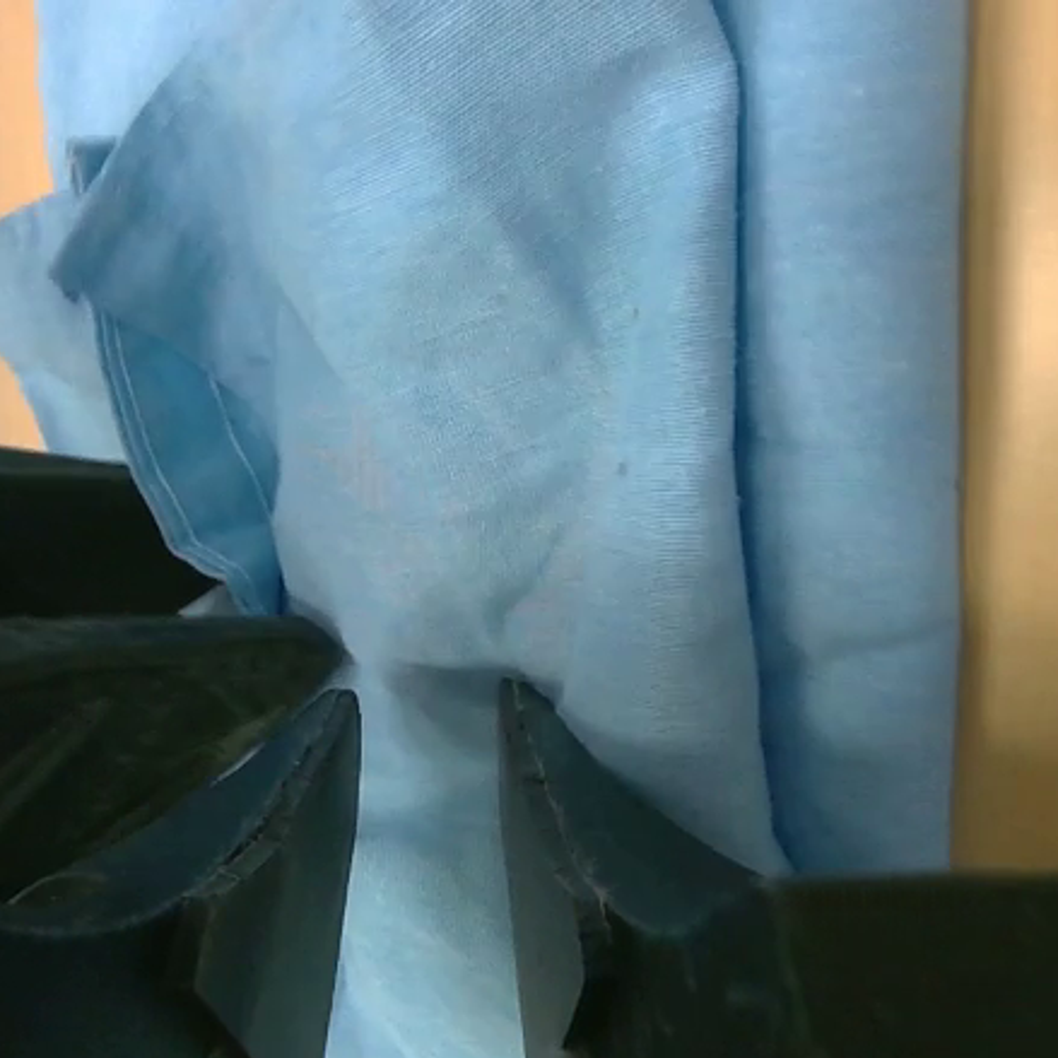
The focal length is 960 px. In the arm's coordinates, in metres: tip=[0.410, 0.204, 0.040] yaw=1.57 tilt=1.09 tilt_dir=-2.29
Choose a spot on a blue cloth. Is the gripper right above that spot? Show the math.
Blue cloth: pixel (519, 326)
Spot straight below the gripper: (429, 708)
Gap right in the image ≈ 0.027 m
Gap up in the image ≈ 0.057 m
Image right, in the arm's axes = (cos(yaw), sin(yaw)) = (cos(1.57), sin(1.57)) = (0.001, 1.000)
Image up, in the arm's axes = (-sin(yaw), cos(yaw)) = (-1.000, 0.001)
Move = gap right * image right + gap up * image up = 0.027 * (0.001, 1.000) + 0.057 * (-1.000, 0.001) = (-0.057, 0.027) m
New position = tip + move = (0.410, 0.204) + (-0.057, 0.027) = (0.353, 0.231) m
Distance to move = sqrt((-0.057)^2 + 0.027^2) = 0.063 m
Lined up (within 0.02 m)? 0.063 >= 0.02, so no
